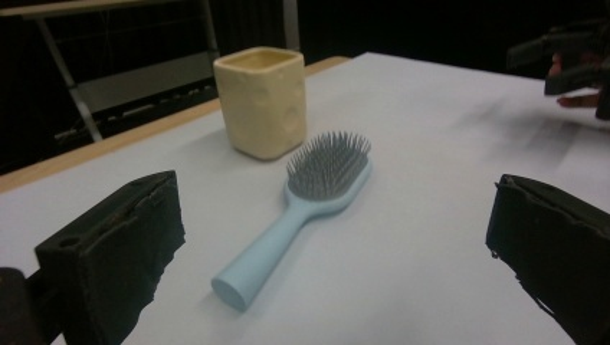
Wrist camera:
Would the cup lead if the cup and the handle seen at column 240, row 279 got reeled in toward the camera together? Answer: no
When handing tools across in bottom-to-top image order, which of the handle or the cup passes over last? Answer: the cup
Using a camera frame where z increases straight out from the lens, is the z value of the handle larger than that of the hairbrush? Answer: no
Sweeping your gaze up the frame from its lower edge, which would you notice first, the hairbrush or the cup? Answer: the hairbrush
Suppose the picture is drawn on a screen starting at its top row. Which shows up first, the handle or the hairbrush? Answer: the hairbrush
